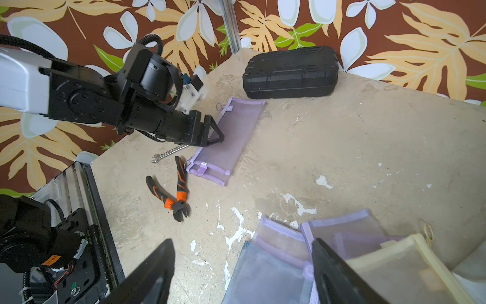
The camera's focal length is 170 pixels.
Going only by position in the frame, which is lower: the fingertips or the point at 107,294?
The point at 107,294.

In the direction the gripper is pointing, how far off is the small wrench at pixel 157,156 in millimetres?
About 355 millimetres.

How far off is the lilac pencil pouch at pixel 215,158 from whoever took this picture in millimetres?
About 423 millimetres.

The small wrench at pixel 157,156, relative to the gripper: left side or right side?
Left.

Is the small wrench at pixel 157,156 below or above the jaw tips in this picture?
Above.

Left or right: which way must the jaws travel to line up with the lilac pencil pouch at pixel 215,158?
Left.

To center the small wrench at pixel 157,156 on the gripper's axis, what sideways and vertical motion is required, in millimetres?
Left by 238 millimetres; down by 137 millimetres.

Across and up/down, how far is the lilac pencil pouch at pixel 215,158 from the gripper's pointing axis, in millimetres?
Left by 69 millimetres; down by 116 millimetres.

